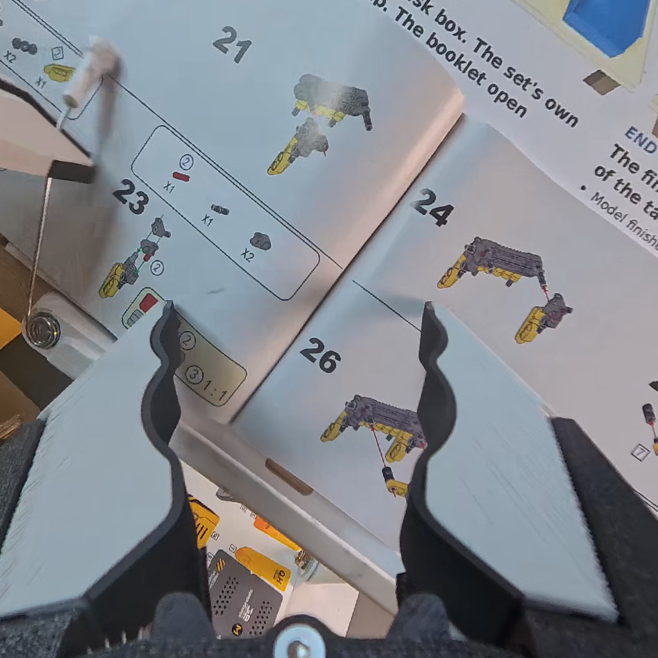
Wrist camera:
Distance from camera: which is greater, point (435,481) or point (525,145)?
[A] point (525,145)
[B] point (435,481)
A
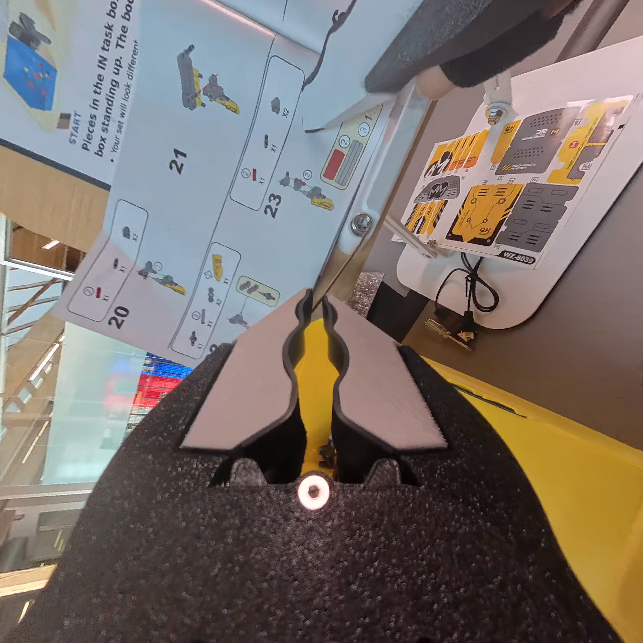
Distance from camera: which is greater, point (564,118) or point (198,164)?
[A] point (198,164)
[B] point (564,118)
B
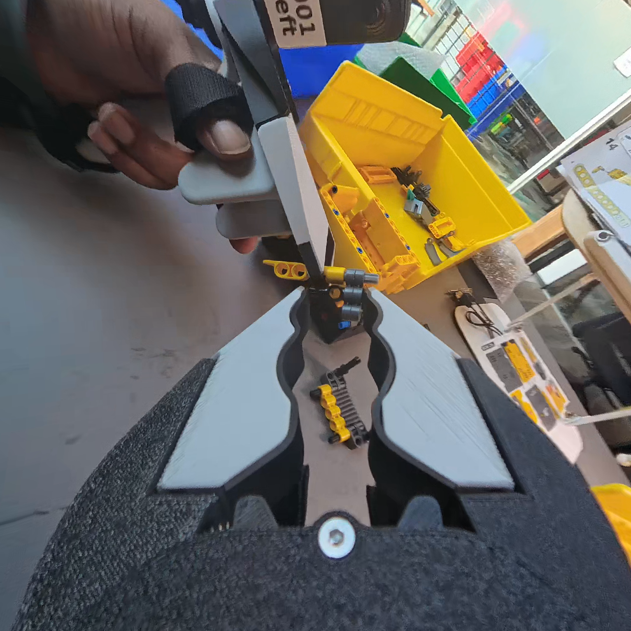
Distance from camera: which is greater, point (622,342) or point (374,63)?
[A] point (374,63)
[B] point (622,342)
B
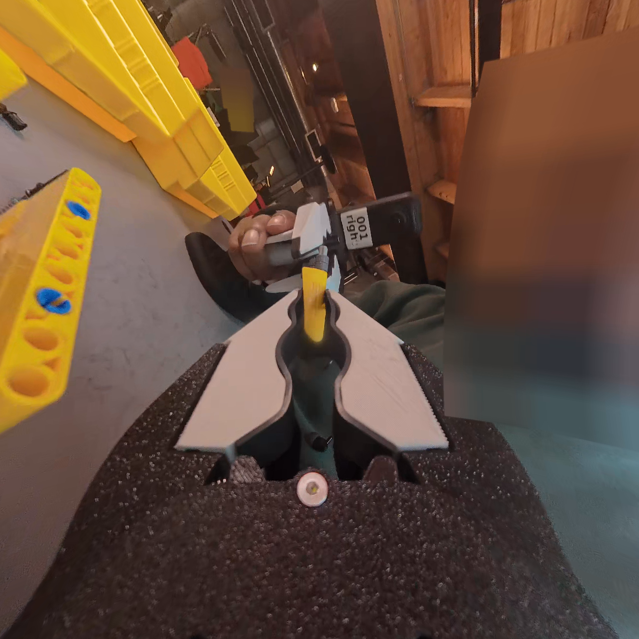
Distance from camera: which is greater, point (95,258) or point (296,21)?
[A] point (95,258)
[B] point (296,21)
B
